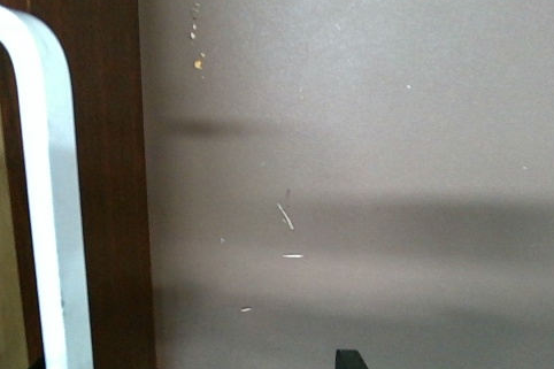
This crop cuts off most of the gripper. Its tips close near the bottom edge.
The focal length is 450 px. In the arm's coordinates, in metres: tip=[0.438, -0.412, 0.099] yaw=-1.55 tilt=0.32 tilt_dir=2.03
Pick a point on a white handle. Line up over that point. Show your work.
White handle: at (31, 45)
Going straight down, the gripper lands at: (268, 257)
Error right in the picture: about -0.033 m
Error up in the picture: about 0.110 m
Picture right, in the arm's axes = (cos(yaw), sin(yaw)) = (cos(-1.55), sin(-1.55)) = (0.021, -1.000)
Picture up, in the arm's axes = (-sin(yaw), cos(yaw)) = (1.000, 0.021)
Move = error right * picture right + error up * picture up = -0.033 * (0.021, -1.000) + 0.110 * (1.000, 0.021) = (0.109, 0.035) m
Goal = tip + move = (0.438, -0.412) + (0.109, 0.035) = (0.547, -0.377) m
Length of the move = sqrt(0.109^2 + 0.035^2) = 0.114 m
Lined up before the move (within 0.02 m)? 0.114 >= 0.02, so no
